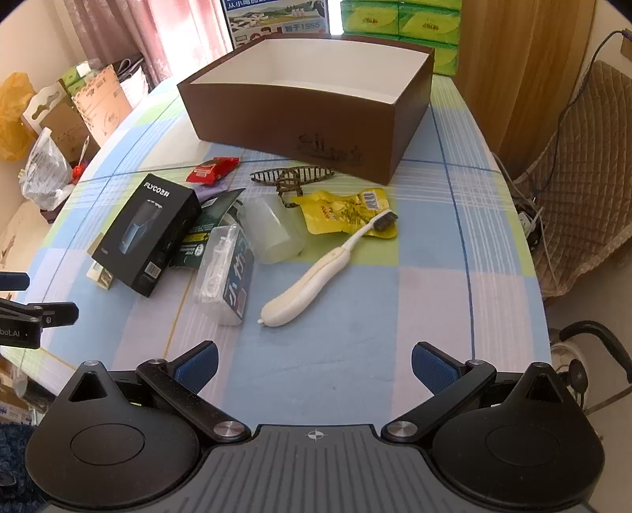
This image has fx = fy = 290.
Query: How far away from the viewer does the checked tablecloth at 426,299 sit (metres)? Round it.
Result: 0.27m.
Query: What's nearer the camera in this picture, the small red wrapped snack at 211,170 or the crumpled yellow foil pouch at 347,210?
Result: The crumpled yellow foil pouch.
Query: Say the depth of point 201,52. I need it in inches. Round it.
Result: 49in.
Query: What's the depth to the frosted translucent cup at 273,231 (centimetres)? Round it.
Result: 30cm.
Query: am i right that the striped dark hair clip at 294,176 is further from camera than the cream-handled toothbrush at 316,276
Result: Yes.
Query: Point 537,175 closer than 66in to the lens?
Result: Yes.
